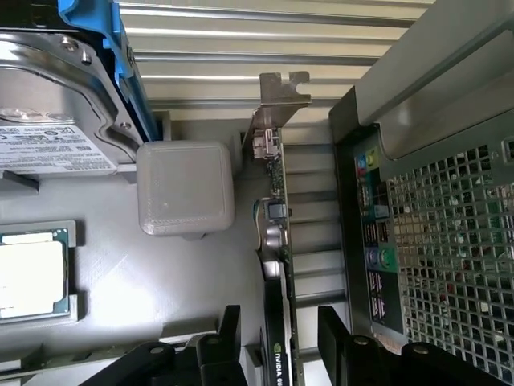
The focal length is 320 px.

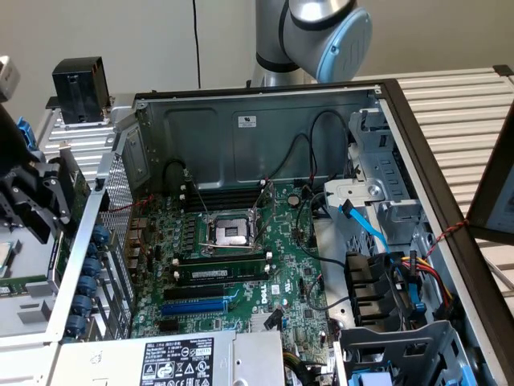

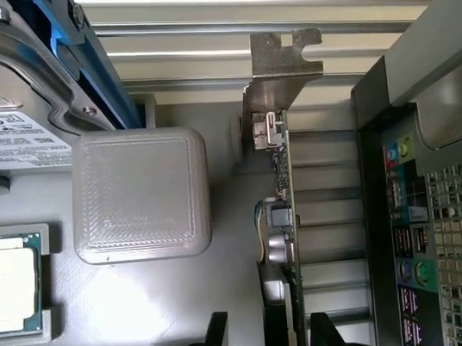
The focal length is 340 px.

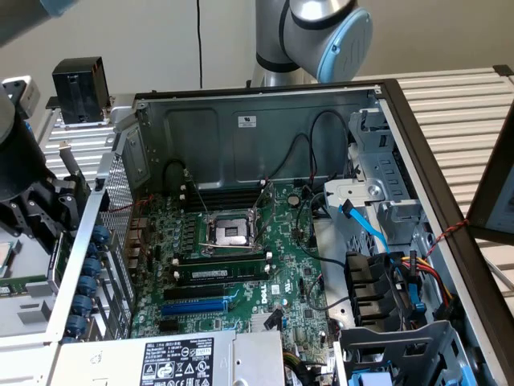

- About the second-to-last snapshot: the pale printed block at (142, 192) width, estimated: 3 centimeters
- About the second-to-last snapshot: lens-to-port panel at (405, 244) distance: 19 centimeters
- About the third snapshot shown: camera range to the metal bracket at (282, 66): 9 centimeters
